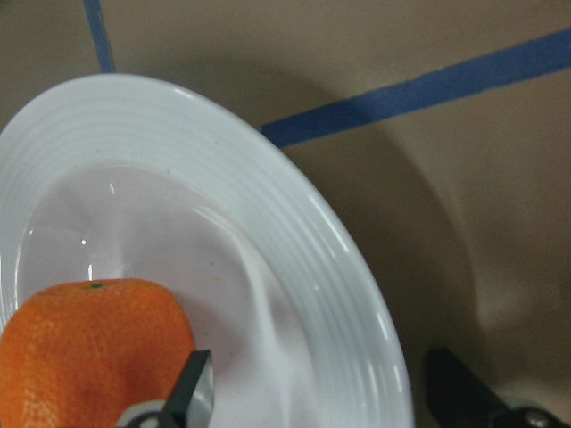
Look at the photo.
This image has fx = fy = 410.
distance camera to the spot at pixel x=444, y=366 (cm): 13
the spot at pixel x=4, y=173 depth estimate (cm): 18
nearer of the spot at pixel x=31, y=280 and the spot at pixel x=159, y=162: spot at pixel x=159, y=162
